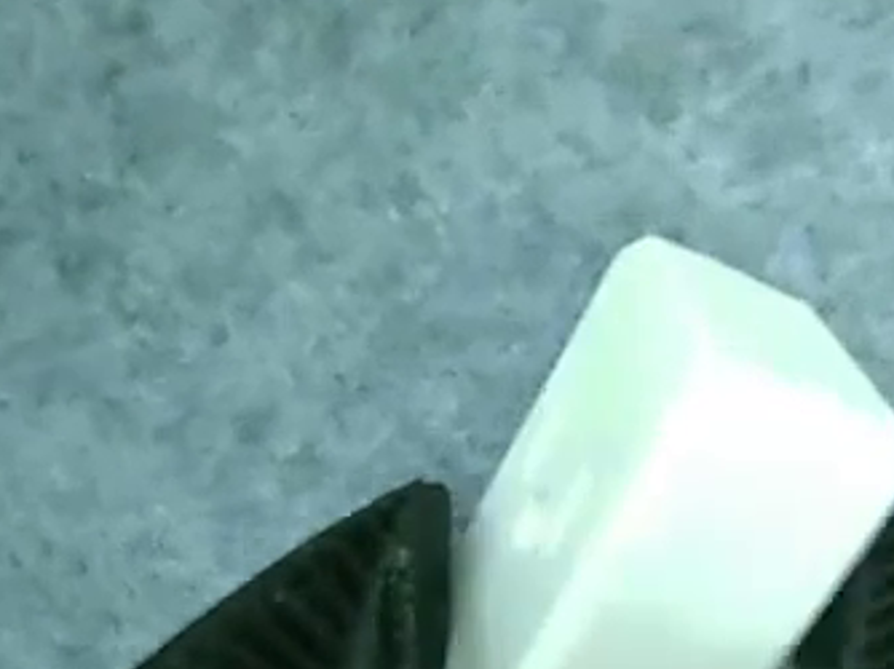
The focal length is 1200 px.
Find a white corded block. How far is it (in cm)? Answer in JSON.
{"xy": [705, 464], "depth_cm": 9.2}
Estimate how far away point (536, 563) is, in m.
0.10
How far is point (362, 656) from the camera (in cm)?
10.2
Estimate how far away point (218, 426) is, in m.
0.13
